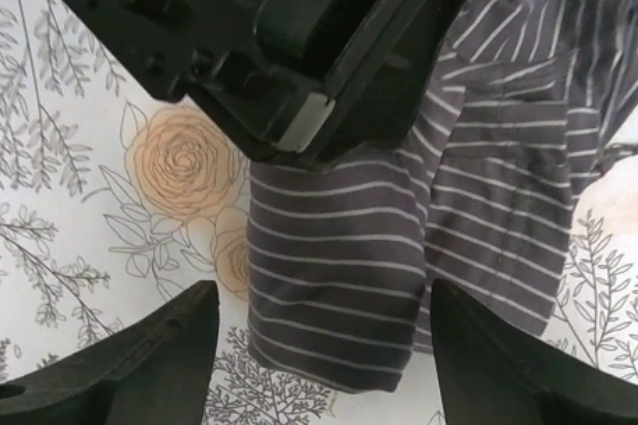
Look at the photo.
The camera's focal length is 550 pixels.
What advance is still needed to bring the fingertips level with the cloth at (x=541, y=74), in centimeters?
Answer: approx. 5.2 centimeters
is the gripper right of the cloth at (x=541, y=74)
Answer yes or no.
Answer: no
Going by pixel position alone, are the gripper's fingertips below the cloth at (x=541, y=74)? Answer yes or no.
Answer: yes
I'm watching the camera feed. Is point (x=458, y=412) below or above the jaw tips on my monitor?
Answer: below
